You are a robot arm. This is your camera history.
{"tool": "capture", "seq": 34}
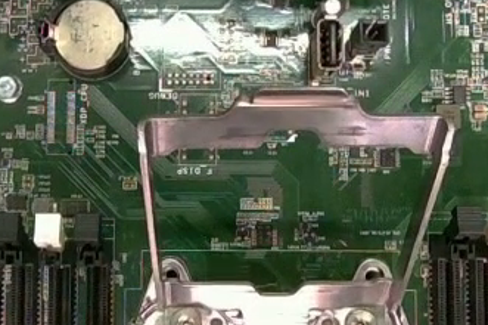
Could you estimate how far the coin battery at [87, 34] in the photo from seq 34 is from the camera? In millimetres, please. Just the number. 161
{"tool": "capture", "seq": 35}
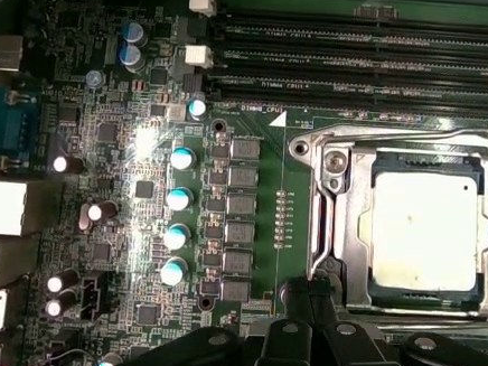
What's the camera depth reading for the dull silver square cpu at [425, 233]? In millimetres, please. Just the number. 161
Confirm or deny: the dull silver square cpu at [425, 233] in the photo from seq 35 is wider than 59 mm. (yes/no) No.
